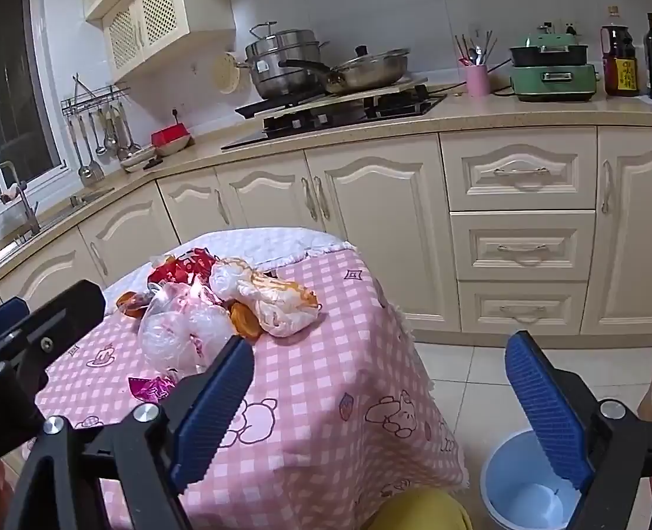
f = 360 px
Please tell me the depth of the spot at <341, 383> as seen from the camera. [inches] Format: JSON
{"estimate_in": 12.0}
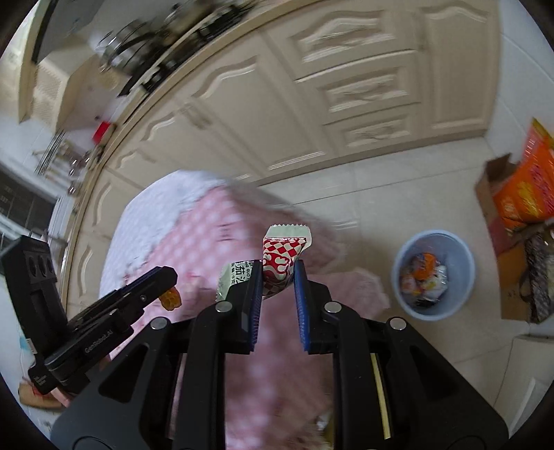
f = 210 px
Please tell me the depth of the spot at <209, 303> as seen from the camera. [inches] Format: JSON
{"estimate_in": 7.7}
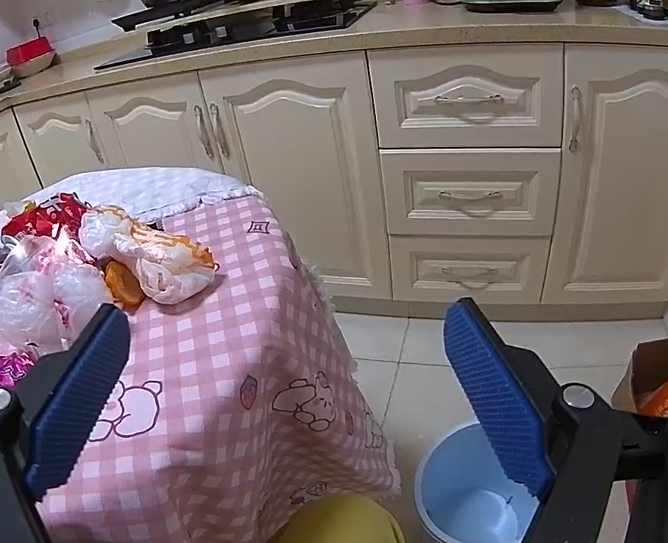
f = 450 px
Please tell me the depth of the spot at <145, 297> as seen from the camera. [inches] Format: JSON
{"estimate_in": 14.8}
